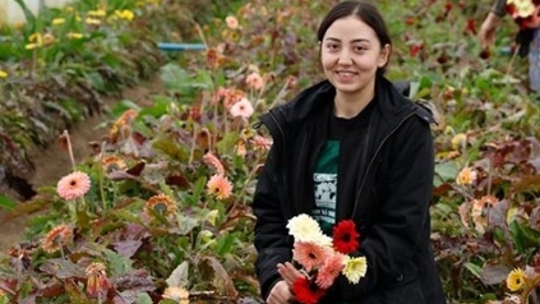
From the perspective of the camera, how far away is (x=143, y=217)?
4453 mm

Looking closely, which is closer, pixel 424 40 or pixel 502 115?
pixel 502 115

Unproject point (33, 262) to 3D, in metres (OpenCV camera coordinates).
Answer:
(-0.69, 0.32, 4.32)

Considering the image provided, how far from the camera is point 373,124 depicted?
3.91m

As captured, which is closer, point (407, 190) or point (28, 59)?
point (407, 190)

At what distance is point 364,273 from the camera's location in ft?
12.3

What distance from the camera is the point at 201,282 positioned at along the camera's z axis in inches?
166

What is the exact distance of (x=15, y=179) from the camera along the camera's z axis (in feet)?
22.1

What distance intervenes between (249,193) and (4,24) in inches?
202

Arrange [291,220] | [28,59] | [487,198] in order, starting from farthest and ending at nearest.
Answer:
[28,59] → [487,198] → [291,220]

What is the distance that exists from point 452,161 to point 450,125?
80cm

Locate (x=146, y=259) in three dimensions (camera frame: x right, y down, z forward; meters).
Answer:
(-0.36, 0.31, 4.26)

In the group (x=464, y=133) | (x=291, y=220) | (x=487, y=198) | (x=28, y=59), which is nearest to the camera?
(x=291, y=220)

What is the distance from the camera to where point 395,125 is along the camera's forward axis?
3865mm

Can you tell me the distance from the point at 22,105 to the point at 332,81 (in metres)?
3.57

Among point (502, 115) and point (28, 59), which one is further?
point (28, 59)

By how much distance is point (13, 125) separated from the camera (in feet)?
22.9

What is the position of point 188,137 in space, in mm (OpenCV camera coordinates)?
(-310, -56, 5583)

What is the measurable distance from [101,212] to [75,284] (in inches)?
45.5

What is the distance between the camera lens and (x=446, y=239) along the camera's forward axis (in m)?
4.68

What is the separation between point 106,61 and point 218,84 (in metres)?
2.07

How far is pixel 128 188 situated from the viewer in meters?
5.06

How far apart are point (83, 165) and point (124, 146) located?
310mm
